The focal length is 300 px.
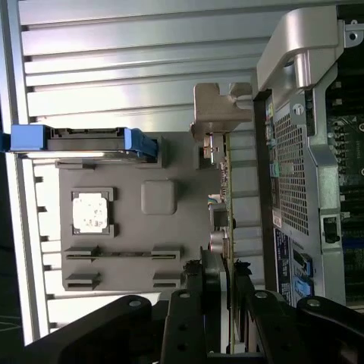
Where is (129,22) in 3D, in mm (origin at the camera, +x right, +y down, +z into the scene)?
(-68, -208, 394)

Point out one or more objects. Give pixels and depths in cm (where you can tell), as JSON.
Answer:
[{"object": "graphics card", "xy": [226, 190]}, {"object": "thin memory stick", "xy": [123, 255], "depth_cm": 38.1}, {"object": "hard drive", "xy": [83, 140], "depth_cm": 24.4}, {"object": "square processor chip", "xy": [93, 212], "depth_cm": 38.2}]

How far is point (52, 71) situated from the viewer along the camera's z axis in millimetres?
406

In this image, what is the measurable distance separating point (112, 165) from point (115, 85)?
0.342 ft

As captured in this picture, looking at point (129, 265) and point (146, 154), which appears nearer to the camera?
point (146, 154)

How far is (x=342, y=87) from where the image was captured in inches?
13.72

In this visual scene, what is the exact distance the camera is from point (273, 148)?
34.0 cm

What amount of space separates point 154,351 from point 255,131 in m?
0.31

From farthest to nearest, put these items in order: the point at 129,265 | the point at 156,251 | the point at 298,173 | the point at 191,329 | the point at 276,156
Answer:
the point at 129,265 > the point at 156,251 > the point at 276,156 > the point at 298,173 > the point at 191,329

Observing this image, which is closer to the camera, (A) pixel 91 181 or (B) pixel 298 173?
(B) pixel 298 173

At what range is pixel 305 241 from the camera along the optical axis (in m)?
0.25

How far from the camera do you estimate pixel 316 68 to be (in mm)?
219

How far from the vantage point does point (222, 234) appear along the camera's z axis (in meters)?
0.15

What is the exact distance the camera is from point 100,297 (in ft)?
1.34

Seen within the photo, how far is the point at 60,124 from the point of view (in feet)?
1.33

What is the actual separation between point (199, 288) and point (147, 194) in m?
0.14

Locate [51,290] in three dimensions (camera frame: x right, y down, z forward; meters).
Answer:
(-0.177, 0.148, 0.412)

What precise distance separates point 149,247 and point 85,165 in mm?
131
